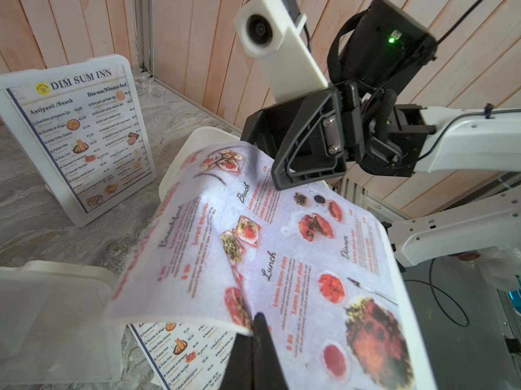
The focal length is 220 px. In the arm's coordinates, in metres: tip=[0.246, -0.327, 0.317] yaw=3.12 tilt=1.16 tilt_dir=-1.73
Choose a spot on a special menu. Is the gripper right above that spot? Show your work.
Special menu: at (75, 104)
Where the gripper would land: (191, 365)
Error right in the picture ≈ -0.211 m
Error up in the picture ≈ 0.254 m
Picture right, in the arm's axes = (cos(yaw), sin(yaw)) = (cos(3.12), sin(3.12)) = (-1.000, 0.022)
Picture up, in the arm's axes = (-sin(yaw), cos(yaw)) = (-0.022, -1.000)
Move = error right × picture right + error up × picture up = -0.211 × (-1.000, 0.022) + 0.254 × (-0.022, -1.000) = (0.205, -0.259) m
New position = tip + move = (0.246, -0.327) + (0.205, -0.259) = (0.451, -0.586) m
Length of the move = √(0.205² + (-0.259)²) = 0.330 m
Lined up (within 0.02 m)? 0.330 ≥ 0.02, so no
